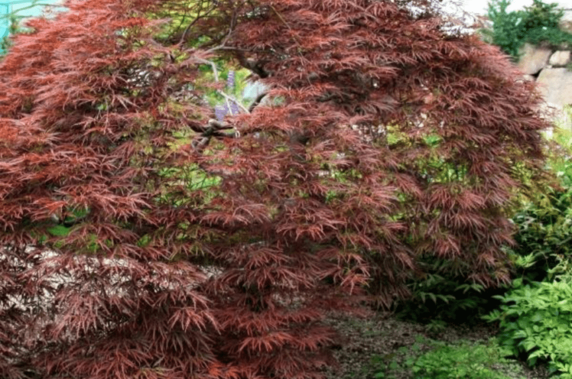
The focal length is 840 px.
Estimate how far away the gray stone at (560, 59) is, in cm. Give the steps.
Edges: (549, 59), (570, 59)
Physical size ~ 27.3 cm
Size in the image = 570 - 549 = 21 px
Distance from the camera = focal length * physical size / size in the image = 840 * 27.3 / 21 = 1092.0 cm
